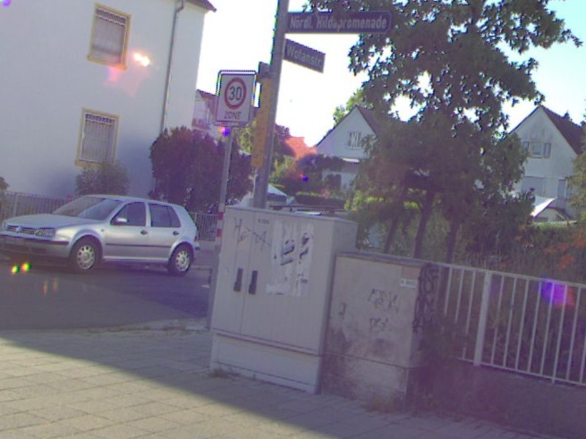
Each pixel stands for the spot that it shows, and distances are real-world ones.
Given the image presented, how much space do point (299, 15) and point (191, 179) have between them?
17.0m

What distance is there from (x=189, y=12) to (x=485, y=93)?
22428 millimetres

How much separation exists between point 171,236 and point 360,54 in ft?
32.5

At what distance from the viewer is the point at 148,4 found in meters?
27.3

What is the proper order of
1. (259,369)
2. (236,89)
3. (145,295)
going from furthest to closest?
(145,295) → (236,89) → (259,369)

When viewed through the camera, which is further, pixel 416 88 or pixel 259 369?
pixel 416 88

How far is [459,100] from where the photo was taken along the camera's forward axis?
26.0ft

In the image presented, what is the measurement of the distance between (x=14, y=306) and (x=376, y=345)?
633cm

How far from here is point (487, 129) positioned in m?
7.64

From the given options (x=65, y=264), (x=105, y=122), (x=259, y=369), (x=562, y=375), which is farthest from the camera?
(x=105, y=122)

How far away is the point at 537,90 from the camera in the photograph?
26.9ft

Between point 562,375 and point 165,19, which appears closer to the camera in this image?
point 562,375

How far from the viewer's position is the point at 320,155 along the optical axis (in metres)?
78.5

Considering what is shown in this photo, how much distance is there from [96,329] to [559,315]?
580cm

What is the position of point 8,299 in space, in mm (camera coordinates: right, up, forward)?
(-3678, -1021, 12013)

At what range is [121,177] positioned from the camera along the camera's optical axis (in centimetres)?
2468

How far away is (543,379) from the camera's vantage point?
254 inches

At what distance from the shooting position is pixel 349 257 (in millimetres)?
7126

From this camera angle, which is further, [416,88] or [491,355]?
[416,88]

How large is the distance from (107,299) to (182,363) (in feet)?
17.8

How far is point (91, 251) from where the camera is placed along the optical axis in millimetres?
16108

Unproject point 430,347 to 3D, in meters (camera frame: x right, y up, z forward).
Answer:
(1.09, -0.97, 6.82)

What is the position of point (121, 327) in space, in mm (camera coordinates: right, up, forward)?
(-2115, -1304, 11346)
